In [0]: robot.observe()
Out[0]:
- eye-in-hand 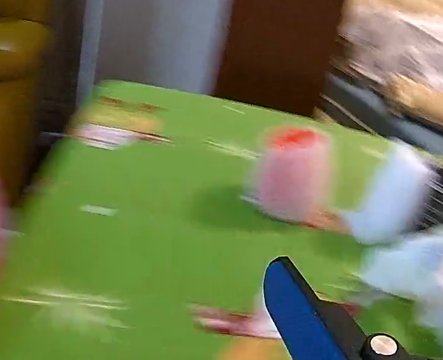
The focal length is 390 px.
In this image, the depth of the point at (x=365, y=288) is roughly 310 mm.
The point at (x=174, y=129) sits 474 mm from the camera.
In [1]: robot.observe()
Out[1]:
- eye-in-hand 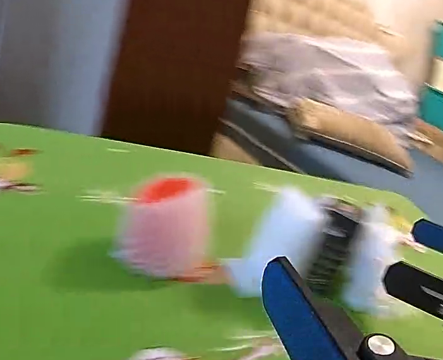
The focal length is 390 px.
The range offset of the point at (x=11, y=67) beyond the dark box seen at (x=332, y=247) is 980 mm.
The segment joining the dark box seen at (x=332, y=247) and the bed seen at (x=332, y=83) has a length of 1730 mm.
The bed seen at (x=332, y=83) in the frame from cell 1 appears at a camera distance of 1924 mm.
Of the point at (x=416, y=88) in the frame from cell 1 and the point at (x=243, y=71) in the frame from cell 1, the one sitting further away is the point at (x=416, y=88) in the frame from cell 1.
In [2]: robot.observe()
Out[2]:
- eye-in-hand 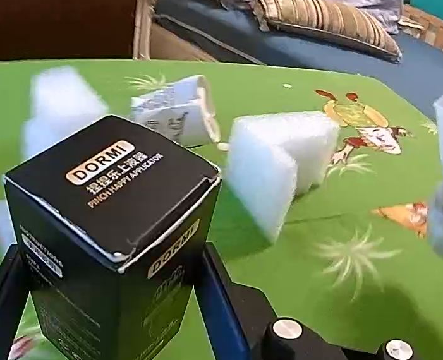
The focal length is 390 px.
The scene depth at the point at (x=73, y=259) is 80 mm.
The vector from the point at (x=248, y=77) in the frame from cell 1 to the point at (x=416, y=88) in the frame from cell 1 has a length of 2321 mm.
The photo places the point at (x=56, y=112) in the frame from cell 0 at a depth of 1723 mm.
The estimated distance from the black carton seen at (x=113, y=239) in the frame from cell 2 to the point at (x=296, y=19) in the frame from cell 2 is 1344 mm.
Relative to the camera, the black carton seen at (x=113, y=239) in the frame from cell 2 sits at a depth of 77 mm.
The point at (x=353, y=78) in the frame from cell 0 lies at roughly 1789 mm from the camera.
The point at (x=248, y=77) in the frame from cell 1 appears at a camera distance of 1904 mm.
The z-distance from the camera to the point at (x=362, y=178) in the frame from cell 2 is 335 mm.
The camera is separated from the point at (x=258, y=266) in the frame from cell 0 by 300 mm.
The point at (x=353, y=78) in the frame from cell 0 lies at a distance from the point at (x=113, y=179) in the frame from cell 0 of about 1696 mm.
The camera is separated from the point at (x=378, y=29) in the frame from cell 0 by 1665 mm.
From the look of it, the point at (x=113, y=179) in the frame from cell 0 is 349 mm from the camera.
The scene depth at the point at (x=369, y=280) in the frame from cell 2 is 237 mm.
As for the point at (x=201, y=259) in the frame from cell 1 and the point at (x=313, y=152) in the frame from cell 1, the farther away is the point at (x=313, y=152) in the frame from cell 1.
